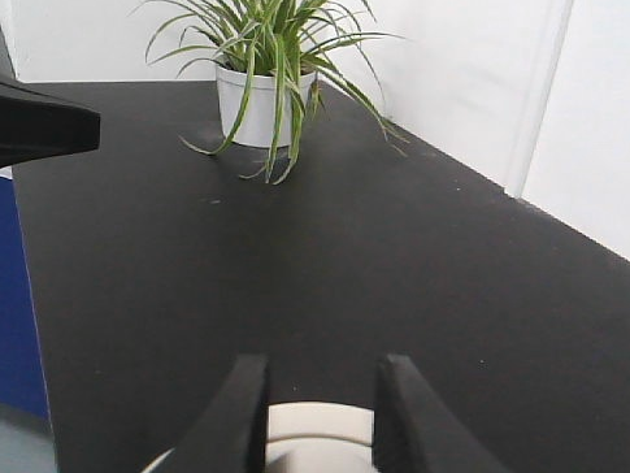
### Can you tell how far the cream-white lid near [309, 424] is from the camera (inches)?
5.9 inches.

### Can you tell how far the potted spider plant near [265, 72] is from the camera (inches)?
42.0 inches.

### Can you tell how far the spot at pixel [546, 408] is from the camera (inches)?
23.1 inches.

### Can you tell how far the spot at pixel [356, 228] is from the camera (inches)?
34.7 inches.

### Can you tell how far the spot at pixel [578, 103] is from the camera (inches)?
36.2 inches.

### Can you tell how far the spot at pixel [17, 430] is from the camera (inches)?
58.8 inches.

### Depth of the spot at pixel [455, 385] from the viewer (inches)?
23.8 inches.

### From the viewpoint of this shot, is the spot at pixel [307, 73] under 86 inches away?
Yes.

